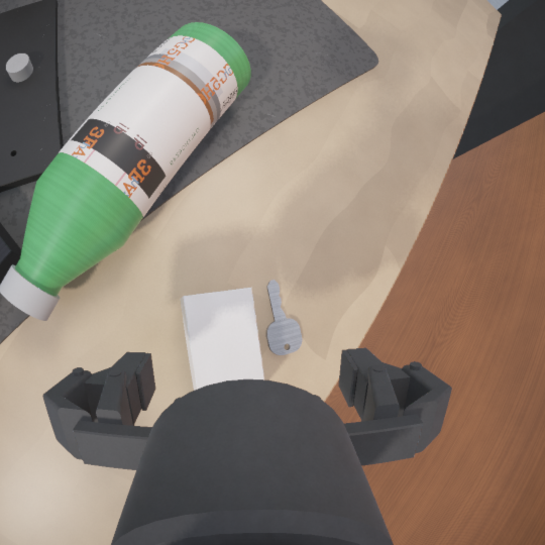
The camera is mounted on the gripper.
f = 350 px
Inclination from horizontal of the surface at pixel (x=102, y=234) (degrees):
55 deg
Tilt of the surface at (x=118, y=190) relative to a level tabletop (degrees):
36 deg
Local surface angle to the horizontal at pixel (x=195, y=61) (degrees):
9 deg
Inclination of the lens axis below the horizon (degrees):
71 deg
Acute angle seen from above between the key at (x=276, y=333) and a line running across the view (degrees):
77 deg
